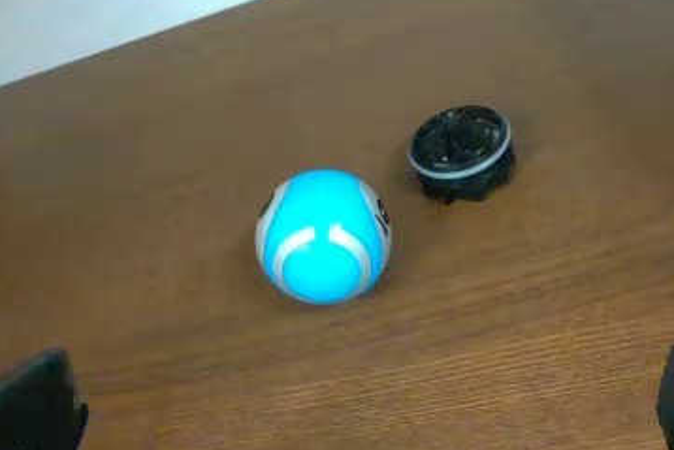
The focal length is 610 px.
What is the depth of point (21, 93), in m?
0.624
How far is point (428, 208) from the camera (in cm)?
31.2
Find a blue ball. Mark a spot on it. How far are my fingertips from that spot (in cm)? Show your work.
Where the fingertips would meet: pixel (369, 379), depth ≈ 9.5 cm
Blue ball: pixel (322, 238), depth ≈ 25.0 cm
Ahead = object depth - fingertip depth = 25.0 - 9.5 = 15.5 cm
Right of the fingertips ≈ -2.1 cm
Down from the fingertips ≈ -0.3 cm
Total distance = sqrt(ahead^2 + right^2 + down^2) = sqrt(15.5^2 + (-2.1)^2 + (-0.3)^2) = 15.6 cm
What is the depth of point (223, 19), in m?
0.590
